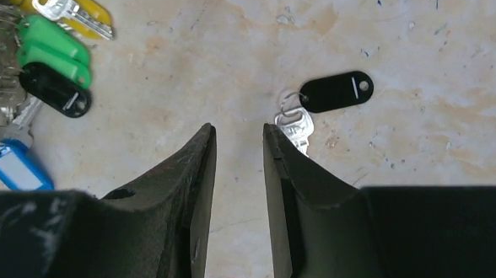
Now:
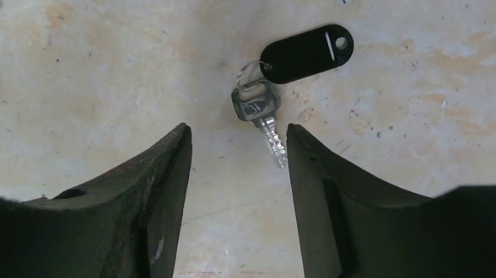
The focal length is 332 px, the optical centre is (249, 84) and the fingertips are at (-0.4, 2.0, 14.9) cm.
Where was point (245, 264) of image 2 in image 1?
[269, 275]
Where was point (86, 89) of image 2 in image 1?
[163, 102]
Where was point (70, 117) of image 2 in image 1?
[146, 123]
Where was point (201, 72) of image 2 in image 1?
[253, 98]
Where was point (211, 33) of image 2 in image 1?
[264, 69]
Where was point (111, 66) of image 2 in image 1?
[185, 87]
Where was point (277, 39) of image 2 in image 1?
[314, 78]
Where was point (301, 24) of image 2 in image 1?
[333, 69]
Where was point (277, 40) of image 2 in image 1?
[314, 78]
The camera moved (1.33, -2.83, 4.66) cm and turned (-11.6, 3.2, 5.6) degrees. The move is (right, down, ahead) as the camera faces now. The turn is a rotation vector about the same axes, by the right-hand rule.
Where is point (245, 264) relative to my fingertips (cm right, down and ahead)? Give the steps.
Same point in image 1: (269, 275)
Lens distortion: small
Without the rotation = (269, 275) rotated by (11.6, -3.2, -5.6) degrees = (263, 192)
Parallax in y = 192 - 264 = -72 px
Pixels from centre = 192 - 84 = 108 px
Depth = (focal length × move down - pixels from centre × move ahead) / parallax = (332 × (-2.83) - 108 × 4.66) / (-72) = (-939.56 - 503.28) / (-72) = -1442.84 / (-72) = 20.0 cm
Right of the camera ≈ -0.2 cm
Down from the camera ≈ 11.0 cm
From the fingertips = (right, down, depth) - fingertips = (-0.2, 11.0, 20.0) - (-0.4, 2.0, 14.9) = (0.2, 9.0, 5.1) cm
Between the fingers? no
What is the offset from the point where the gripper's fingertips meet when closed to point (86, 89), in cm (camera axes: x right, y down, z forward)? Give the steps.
Same point in image 1: (163, 102)
Lens distortion: small
Without the rotation = (163, 102) rotated by (11.6, -3.2, -5.6) degrees = (141, 44)
Parallax in x = 141 - 86 = 55 px
Pixels from centre = 141 - 249 = -108 px
Depth = (focal length × move right - pixels from centre × move ahead) / parallax = (332 × 1.33 - (-108) × 4.66) / 55 = (441.56 - (-503.28)) / 55 = 944.84 / 55 = 17.2 cm
Right of the camera = (x - centre x) × depth / focal length = (86 - 249) × 17.2 / 332 = -8.4 cm
Down from the camera = (y - centre y) × depth / focal length = (89 - 84) × 17.2 / 332 = 0.3 cm
From the fingertips = (right, down, depth) - fingertips = (-8.4, 0.3, 17.2) - (-0.4, 2.0, 14.9) = (-8.0, -1.7, 2.3) cm
Between the fingers? no
